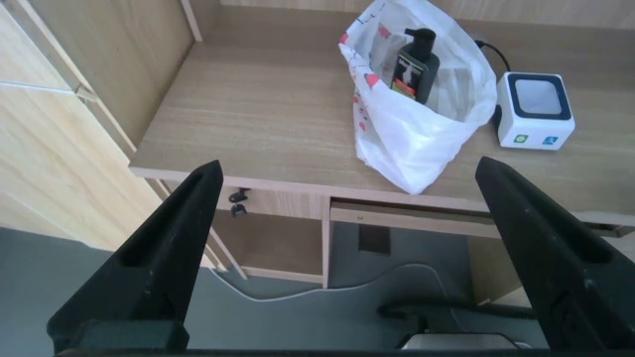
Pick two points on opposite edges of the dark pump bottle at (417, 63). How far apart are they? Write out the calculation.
Real size ≈ 6.2 cm
Endpoints: (398, 58), (436, 69)
Size in the image = √((436 − 398)² + (69 − 58)²) = 40 px
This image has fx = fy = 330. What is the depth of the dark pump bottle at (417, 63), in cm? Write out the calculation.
Distance = focal length × real size / size in the image = 330 × 6.2 / 40 = 51.1 cm
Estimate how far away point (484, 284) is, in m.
1.033
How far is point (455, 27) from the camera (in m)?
0.577
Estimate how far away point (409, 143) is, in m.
0.434
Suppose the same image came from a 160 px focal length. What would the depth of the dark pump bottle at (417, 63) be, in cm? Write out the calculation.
Distance = focal length × real size / size in the image = 160 × 6.2 / 40 = 24.8 cm
